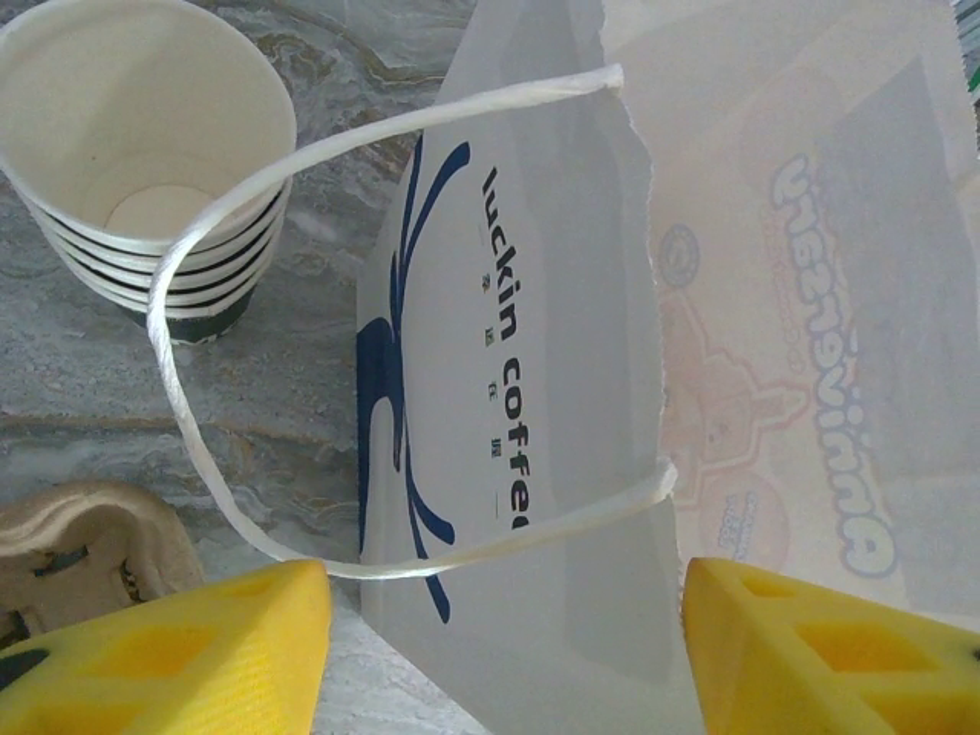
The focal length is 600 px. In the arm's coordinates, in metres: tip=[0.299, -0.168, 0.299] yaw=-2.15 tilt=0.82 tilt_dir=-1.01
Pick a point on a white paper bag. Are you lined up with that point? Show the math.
White paper bag: pixel (781, 167)
Where the gripper would land if lowered vertically: (308, 556)
Offset right in the image ≈ 0.125 m
Offset up in the image ≈ 0.136 m
Image right, in the arm's axes = (cos(yaw), sin(yaw)) = (cos(-2.15), sin(-2.15)) = (-0.547, -0.837)
Image up, in the arm's axes = (-sin(yaw), cos(yaw)) = (0.837, -0.547)
Move = offset right × image right + offset up × image up = 0.125 × (-0.547, -0.837) + 0.136 × (0.837, -0.547) = (0.045, -0.179) m
Goal = tip + move = (0.299, -0.168) + (0.045, -0.179) = (0.344, -0.347) m
Length of the move = √(0.045² + (-0.179)²) = 0.185 m
Lined up (within 0.02 m)? 0.185 ≥ 0.02, so no
